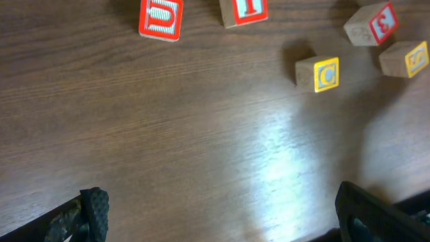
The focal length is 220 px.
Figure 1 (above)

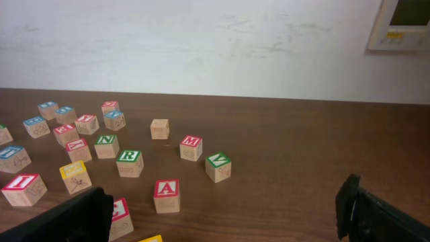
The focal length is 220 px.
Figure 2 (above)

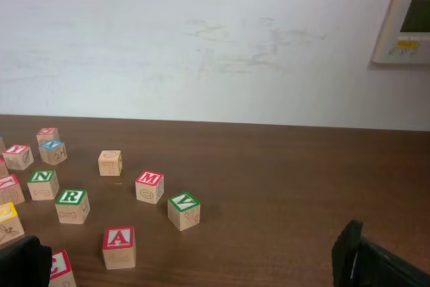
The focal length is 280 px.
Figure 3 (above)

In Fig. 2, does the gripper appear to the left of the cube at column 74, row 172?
No
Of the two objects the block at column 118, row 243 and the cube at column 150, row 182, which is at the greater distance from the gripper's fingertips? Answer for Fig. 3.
The cube
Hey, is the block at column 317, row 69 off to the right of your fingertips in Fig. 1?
Yes
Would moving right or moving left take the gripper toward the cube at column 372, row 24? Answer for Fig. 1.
Right
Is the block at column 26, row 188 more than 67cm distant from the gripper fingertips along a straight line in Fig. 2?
No
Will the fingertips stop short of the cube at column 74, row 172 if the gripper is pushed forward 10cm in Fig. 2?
Yes
